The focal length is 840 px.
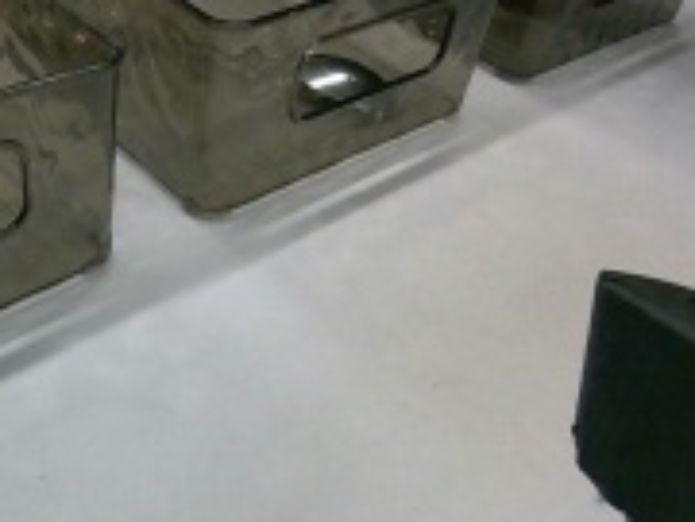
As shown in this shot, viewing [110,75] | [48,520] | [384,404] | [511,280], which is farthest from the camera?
[511,280]

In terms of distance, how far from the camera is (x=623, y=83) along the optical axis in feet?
1.433

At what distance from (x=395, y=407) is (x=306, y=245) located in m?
0.073

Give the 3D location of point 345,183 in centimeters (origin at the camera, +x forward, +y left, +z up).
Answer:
(33.0, 0.2, 3.0)

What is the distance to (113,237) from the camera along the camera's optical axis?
0.279 metres

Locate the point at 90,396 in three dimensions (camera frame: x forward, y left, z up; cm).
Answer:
(22.8, 7.2, -3.8)

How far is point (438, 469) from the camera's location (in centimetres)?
23.6

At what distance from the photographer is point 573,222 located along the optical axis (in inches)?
13.35

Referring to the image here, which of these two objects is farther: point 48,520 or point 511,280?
point 511,280

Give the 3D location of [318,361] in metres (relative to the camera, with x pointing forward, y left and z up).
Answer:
(0.257, 0.010, -0.031)

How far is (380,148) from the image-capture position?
0.352m

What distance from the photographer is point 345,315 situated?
274 millimetres

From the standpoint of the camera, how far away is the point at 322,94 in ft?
1.203

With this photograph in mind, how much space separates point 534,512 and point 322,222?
12.5 centimetres

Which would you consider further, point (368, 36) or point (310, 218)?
point (368, 36)

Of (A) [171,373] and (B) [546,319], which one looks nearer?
(A) [171,373]

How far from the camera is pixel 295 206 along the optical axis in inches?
12.29

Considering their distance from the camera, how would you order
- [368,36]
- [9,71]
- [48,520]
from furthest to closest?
[368,36] > [9,71] > [48,520]

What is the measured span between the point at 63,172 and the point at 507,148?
206 mm

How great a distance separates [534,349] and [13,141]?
17.2 cm

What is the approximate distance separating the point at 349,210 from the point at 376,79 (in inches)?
3.74

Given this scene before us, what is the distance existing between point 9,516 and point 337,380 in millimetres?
101

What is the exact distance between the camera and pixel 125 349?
0.797ft
